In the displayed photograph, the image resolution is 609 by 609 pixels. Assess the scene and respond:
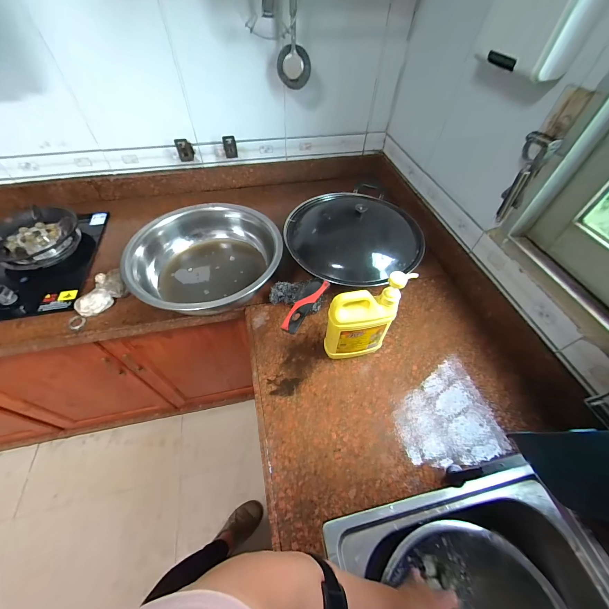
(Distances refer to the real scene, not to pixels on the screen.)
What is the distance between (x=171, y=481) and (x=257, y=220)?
3.502 ft

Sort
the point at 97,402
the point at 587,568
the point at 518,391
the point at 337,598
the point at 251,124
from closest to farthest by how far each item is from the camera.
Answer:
the point at 337,598
the point at 587,568
the point at 518,391
the point at 251,124
the point at 97,402

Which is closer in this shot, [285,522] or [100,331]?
[285,522]

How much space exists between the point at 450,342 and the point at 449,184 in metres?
0.42

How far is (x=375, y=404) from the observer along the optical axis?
1.847 feet

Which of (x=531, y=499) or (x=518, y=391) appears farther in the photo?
(x=518, y=391)

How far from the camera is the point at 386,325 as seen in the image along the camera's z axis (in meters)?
0.53

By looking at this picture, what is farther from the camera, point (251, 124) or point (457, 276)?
point (251, 124)

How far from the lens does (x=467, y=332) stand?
2.211 feet

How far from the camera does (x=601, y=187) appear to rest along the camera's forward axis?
1.513ft

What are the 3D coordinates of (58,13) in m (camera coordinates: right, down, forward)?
(-0.572, -0.677, 0.635)

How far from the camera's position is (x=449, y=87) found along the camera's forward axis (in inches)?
27.43

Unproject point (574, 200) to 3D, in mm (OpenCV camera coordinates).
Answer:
(497, -192, 502)

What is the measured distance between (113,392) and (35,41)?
3.309ft

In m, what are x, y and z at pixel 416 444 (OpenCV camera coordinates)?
(0.217, 0.271, 0.528)

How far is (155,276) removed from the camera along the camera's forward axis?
2.263 feet

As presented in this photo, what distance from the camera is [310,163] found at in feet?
3.27

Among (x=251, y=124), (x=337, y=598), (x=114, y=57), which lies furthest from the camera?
(x=251, y=124)

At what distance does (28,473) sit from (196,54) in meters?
1.60

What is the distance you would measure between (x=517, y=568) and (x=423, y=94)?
112.4 cm

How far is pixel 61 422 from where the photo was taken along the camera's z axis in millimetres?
1057

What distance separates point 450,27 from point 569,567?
3.711 feet

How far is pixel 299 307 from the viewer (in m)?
0.54
